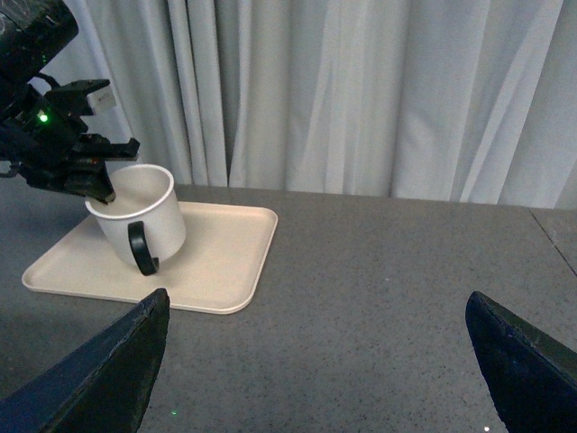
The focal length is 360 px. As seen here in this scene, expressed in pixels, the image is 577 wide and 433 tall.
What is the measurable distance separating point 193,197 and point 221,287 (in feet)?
0.81

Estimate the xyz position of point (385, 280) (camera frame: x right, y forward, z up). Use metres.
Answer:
(0.120, 0.447, -0.075)

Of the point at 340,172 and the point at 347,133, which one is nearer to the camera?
the point at 347,133

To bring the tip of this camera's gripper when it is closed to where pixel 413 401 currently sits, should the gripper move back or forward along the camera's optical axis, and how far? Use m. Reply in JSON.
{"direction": "forward", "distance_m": 0.216}

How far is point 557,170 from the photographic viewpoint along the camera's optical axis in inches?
20.84

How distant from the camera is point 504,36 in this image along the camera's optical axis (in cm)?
44.1

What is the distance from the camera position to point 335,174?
2.012 ft

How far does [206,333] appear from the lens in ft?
1.26

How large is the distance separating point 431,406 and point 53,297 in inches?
17.09

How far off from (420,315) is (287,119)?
360mm

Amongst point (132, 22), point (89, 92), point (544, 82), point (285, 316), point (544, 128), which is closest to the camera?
point (89, 92)

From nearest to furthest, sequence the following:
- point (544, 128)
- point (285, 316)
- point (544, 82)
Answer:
point (285, 316) < point (544, 82) < point (544, 128)

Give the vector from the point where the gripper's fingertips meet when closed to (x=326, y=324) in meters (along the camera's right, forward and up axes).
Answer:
(0.033, 0.290, -0.090)

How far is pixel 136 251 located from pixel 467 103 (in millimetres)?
461

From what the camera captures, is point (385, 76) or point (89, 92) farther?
point (385, 76)

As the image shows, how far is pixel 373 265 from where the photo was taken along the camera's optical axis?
18.51 inches

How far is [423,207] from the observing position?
0.59 metres

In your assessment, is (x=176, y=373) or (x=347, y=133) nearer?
(x=176, y=373)

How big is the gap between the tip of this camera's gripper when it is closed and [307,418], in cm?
25.3

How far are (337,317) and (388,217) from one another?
0.23 meters

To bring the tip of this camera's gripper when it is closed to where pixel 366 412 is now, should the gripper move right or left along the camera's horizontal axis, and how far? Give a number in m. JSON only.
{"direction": "right", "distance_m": 0.059}

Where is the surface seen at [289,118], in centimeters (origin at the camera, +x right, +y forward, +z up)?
(0.2, 57.7, 16.4)

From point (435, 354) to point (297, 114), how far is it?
386 mm

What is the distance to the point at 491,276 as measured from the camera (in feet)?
1.48

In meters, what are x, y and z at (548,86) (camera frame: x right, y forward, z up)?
(0.345, 0.472, 0.179)

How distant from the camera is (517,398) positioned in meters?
0.08

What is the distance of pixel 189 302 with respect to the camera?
0.42 metres
